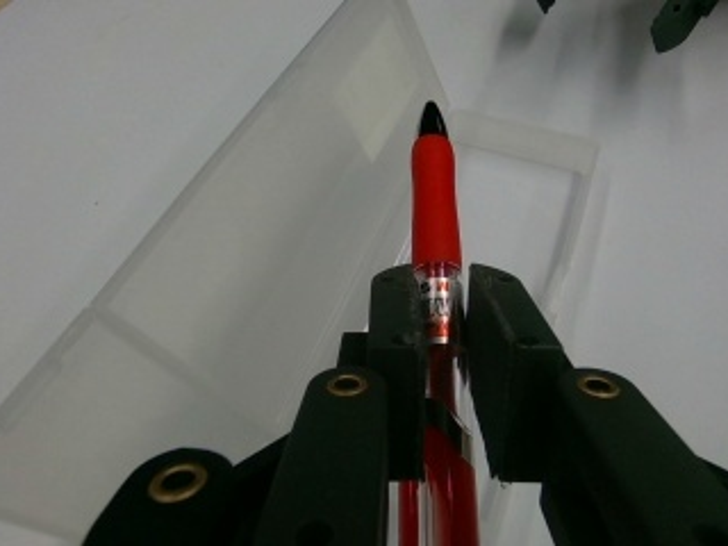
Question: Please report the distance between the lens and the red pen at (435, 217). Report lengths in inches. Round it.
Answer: ~4 inches.

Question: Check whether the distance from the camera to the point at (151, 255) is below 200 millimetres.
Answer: Yes.

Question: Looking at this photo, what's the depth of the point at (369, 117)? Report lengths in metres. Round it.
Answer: ~0.20 metres.

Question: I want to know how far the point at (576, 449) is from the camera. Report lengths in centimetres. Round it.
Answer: ~6 centimetres.

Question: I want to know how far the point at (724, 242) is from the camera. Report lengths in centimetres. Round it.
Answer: ~20 centimetres.

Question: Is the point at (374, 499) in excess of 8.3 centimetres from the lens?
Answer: No.

